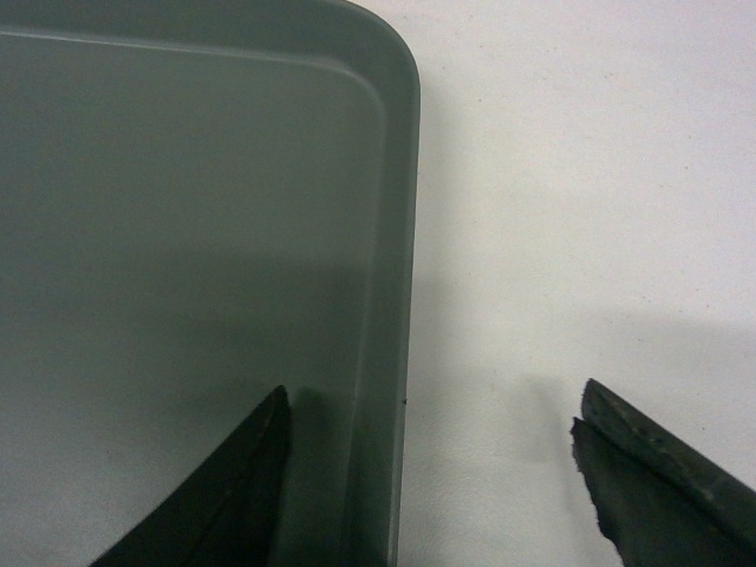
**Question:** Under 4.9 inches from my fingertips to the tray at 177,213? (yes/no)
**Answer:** Yes

